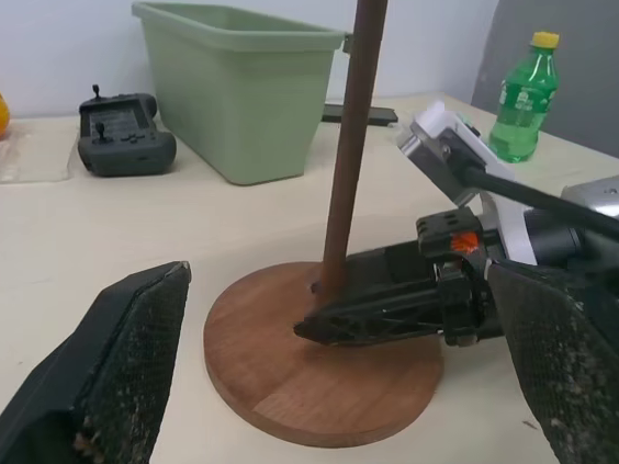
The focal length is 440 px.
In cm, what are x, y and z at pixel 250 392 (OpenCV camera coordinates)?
(-3.0, 8.1, 21.8)

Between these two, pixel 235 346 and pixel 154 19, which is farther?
pixel 154 19

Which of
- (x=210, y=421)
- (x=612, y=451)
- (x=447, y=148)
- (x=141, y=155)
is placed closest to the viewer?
(x=612, y=451)

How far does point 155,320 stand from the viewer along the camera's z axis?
0.260ft

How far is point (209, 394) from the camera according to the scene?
22.9 cm

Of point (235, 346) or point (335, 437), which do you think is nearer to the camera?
point (335, 437)

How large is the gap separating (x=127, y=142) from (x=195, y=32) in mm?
132

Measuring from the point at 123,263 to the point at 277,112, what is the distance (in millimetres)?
200

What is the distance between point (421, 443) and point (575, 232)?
12.4 centimetres

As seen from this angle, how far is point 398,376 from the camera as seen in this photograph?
23.5cm

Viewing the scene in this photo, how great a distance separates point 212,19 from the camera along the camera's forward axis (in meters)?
0.573

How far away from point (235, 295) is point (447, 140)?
0.167 meters

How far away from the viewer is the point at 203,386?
9.16 inches

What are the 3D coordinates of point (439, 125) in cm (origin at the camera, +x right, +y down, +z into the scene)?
(5.2, -4.3, 17.6)

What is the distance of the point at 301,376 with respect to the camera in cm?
22.9

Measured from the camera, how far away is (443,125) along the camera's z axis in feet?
0.578

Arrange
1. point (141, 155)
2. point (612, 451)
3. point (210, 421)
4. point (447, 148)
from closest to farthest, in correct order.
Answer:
point (612, 451) → point (447, 148) → point (210, 421) → point (141, 155)

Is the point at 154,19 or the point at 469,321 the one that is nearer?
the point at 469,321

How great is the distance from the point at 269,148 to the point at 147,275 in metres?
0.367

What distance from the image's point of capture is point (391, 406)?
0.719 ft

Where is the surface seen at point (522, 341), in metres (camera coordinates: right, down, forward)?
(0.042, 0.022, 0.087)

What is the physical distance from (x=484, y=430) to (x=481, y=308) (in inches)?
2.87

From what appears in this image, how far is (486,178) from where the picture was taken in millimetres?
164
